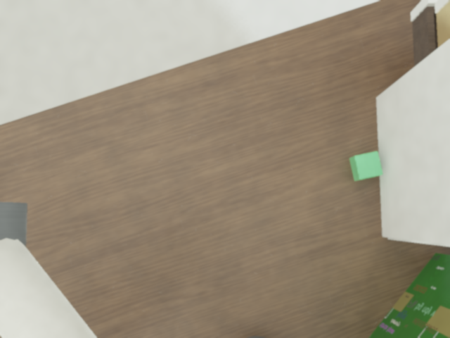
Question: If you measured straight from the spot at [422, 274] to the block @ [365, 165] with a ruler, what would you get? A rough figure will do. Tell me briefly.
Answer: approx 0.17 m

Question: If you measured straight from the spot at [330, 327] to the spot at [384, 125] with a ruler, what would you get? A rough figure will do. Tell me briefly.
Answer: approx 0.30 m

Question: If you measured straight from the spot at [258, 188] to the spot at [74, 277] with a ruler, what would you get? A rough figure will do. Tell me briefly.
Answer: approx 0.29 m

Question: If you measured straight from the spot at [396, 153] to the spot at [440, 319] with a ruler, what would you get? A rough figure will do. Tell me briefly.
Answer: approx 0.22 m

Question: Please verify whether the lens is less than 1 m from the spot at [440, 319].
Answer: yes

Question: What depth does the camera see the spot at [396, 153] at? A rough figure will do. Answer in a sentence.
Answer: It's 0.77 m away.

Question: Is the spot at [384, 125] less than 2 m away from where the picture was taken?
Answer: yes

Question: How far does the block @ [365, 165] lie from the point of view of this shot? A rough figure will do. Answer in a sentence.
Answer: The block @ [365, 165] sits about 0.82 m away.

